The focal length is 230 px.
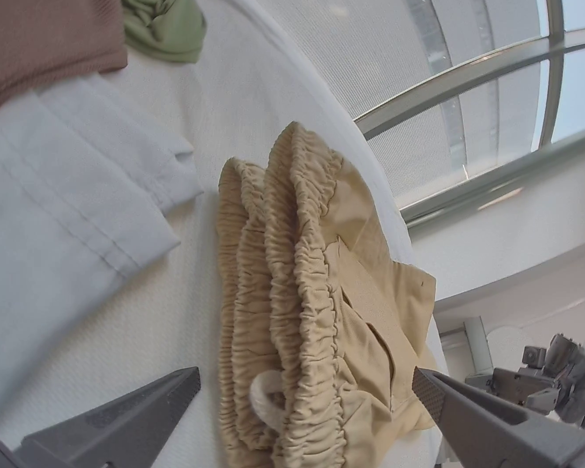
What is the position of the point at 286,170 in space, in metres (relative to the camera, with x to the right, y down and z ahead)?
(-0.003, -0.027, 0.097)

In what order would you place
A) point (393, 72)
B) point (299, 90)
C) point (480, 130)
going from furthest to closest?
point (480, 130) > point (393, 72) > point (299, 90)

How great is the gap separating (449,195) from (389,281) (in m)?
1.944

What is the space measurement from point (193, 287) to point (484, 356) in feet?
8.414

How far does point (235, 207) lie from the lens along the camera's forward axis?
110 millimetres

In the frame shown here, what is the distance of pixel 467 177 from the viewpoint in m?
1.766

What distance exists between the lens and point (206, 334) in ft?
0.280

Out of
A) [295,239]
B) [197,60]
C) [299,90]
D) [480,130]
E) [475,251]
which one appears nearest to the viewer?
[295,239]

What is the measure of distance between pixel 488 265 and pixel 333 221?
216.3cm

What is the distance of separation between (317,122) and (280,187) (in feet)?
1.114

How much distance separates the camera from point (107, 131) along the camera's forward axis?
0.232 ft

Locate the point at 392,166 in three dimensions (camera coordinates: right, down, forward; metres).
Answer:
(0.760, -0.532, 1.654)

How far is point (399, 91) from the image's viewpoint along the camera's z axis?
4.012 feet

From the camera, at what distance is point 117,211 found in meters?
0.065

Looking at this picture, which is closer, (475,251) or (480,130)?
(480,130)

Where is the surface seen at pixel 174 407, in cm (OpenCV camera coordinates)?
(-4.1, 5.7, 5.8)

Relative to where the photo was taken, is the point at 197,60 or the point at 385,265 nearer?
the point at 197,60

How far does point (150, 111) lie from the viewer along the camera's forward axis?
10.5cm

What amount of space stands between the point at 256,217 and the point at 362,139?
118.9cm

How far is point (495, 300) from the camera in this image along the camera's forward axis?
1.812 meters

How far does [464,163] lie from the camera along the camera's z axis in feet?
5.324

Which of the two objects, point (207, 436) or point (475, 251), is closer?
point (207, 436)

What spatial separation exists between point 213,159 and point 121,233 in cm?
7.8
